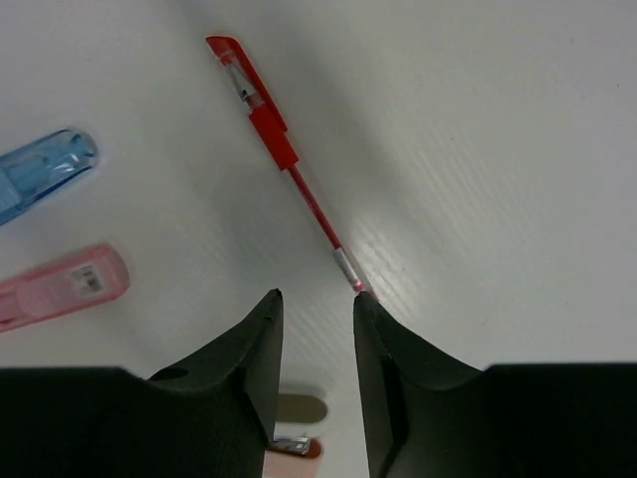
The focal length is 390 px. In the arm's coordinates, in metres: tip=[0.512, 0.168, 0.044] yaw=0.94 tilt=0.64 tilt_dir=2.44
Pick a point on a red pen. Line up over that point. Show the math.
Red pen: at (264, 115)
Spot straight below the gripper: (313, 262)
Gap right in the picture: about -0.022 m
Gap up in the picture: about 0.073 m
Picture right, in the arm's axes = (cos(yaw), sin(yaw)) = (cos(0.94), sin(0.94)) = (0.590, 0.808)
Picture up, in the arm's axes = (-sin(yaw), cos(yaw)) = (-0.808, 0.590)
Move = gap right * picture right + gap up * picture up = -0.022 * (0.590, 0.808) + 0.073 * (-0.808, 0.590) = (-0.072, 0.025) m
Target = tip + move = (0.512, 0.168) + (-0.072, 0.025) = (0.440, 0.193) m
Length of the move = sqrt((-0.072)^2 + 0.025^2) = 0.076 m
Lined up already (within 0.02 m)? 0.076 >= 0.02, so no
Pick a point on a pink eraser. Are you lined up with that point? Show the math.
Pink eraser: at (90, 278)
Spot straight below the gripper: (313, 262)
Gap right in the picture: about -0.108 m
Gap up in the picture: about -0.002 m
Picture right, in the arm's axes = (cos(yaw), sin(yaw)) = (cos(0.94), sin(0.94)) = (0.590, 0.808)
Picture up, in the arm's axes = (-sin(yaw), cos(yaw)) = (-0.808, 0.590)
Move = gap right * picture right + gap up * picture up = -0.108 * (0.590, 0.808) + (-0.002) * (-0.808, 0.590) = (-0.062, -0.088) m
Target = tip + move = (0.512, 0.168) + (-0.062, -0.088) = (0.450, 0.080) m
Length of the move = sqrt((-0.062)^2 + (-0.088)^2) = 0.108 m
Lined up (within 0.02 m)? 0.108 >= 0.02, so no
